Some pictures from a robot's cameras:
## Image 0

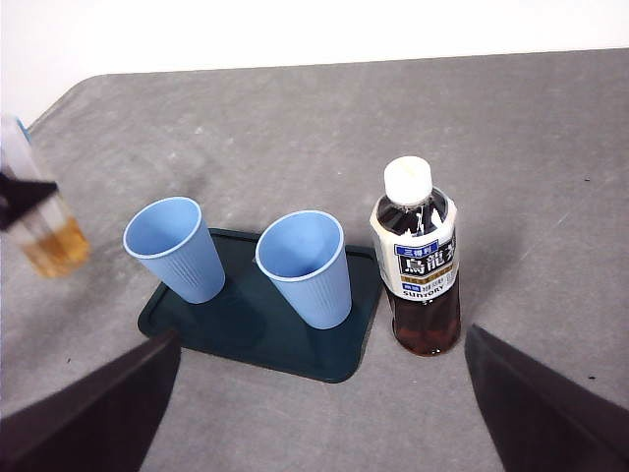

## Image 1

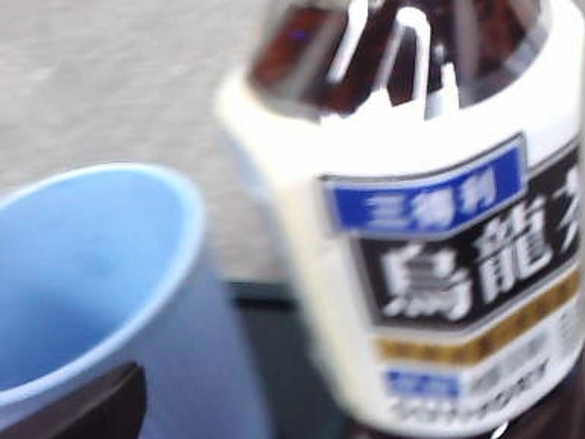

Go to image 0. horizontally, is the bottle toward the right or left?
right
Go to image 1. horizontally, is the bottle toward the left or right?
right
